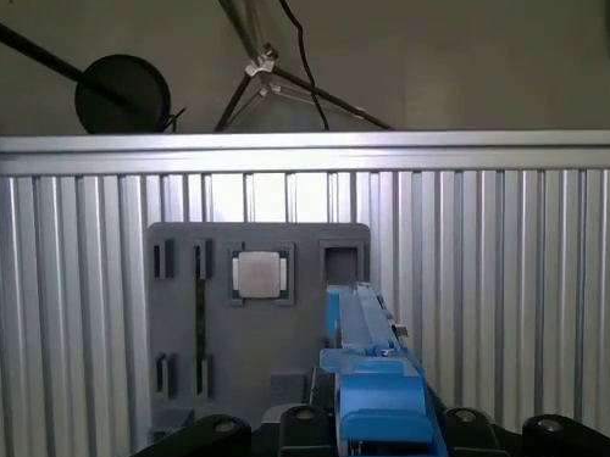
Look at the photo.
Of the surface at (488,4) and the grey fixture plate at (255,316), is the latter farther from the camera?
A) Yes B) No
B)
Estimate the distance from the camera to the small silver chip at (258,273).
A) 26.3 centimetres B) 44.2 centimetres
B)
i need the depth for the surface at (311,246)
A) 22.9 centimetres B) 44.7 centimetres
B)
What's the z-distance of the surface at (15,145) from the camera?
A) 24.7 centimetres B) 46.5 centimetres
B)
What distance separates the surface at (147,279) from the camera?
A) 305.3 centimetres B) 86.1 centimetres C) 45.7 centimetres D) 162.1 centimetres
C)
